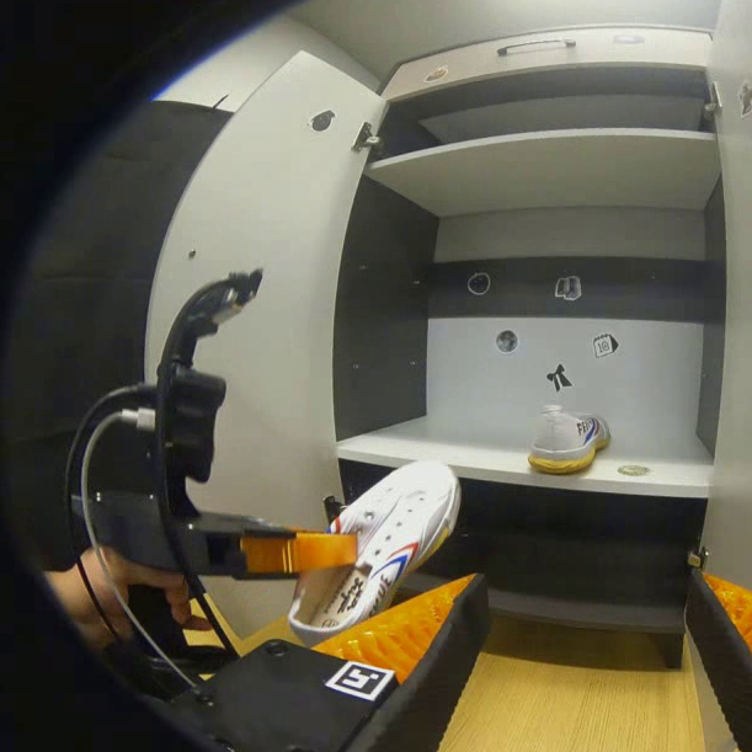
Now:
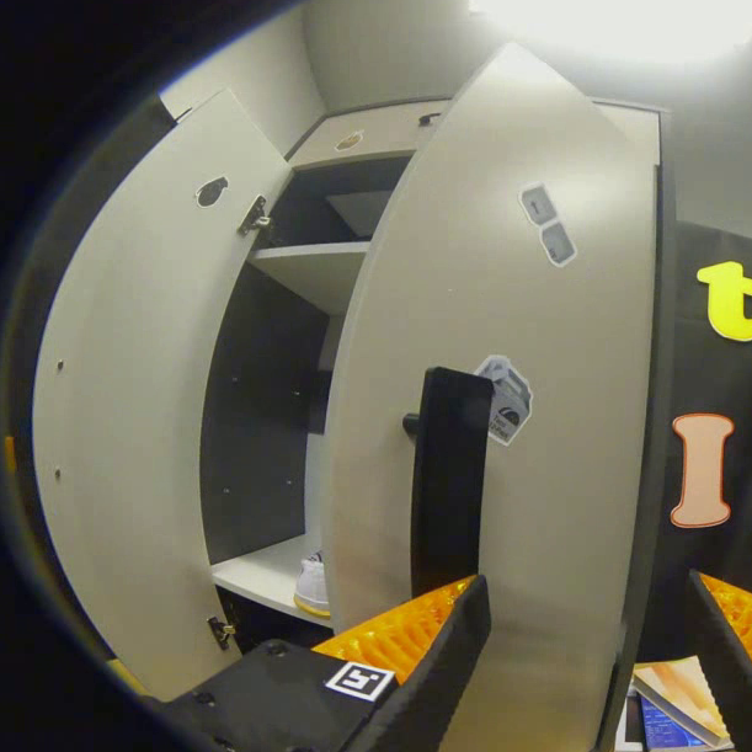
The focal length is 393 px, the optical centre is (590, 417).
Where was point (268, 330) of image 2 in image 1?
[387, 228]
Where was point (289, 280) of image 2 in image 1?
[401, 186]
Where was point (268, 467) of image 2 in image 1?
[395, 350]
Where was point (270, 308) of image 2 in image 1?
[387, 210]
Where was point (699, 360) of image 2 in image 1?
out of view
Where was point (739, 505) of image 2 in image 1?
out of view
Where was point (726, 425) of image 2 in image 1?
out of view
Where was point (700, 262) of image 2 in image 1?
out of view
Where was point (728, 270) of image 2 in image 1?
out of view
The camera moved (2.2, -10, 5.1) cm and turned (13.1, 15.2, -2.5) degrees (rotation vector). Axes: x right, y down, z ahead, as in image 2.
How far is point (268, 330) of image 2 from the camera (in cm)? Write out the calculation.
In image 1: (387, 228)
Lens distortion: too large to triangulate
Depth by eye ≈ 39.6 cm
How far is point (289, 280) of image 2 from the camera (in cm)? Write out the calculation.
In image 1: (401, 186)
Lens distortion: too large to triangulate
Depth by eye ≈ 39.2 cm
